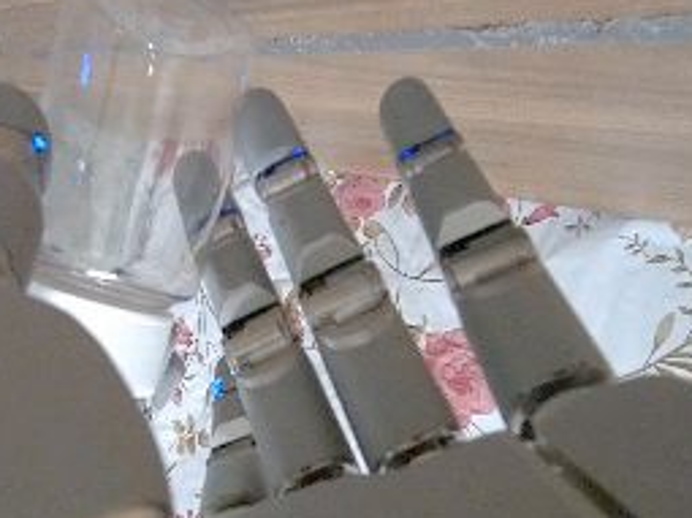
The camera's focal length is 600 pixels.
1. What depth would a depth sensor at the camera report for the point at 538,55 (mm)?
290 millimeters
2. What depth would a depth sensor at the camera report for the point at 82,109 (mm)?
124 millimeters
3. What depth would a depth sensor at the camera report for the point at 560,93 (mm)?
324 millimeters
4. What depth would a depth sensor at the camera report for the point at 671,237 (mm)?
487 millimeters
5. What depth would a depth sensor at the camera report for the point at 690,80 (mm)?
282 millimeters
